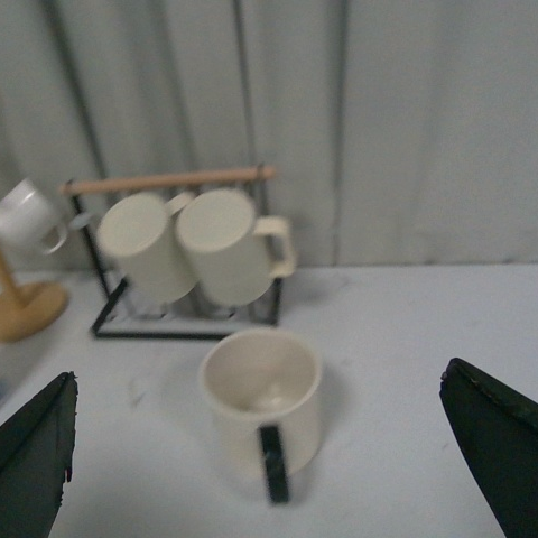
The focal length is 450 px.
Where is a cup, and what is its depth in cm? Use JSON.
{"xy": [222, 235], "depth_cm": 39.8}
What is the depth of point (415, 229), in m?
0.528
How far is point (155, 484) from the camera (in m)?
0.375
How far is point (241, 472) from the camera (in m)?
0.370
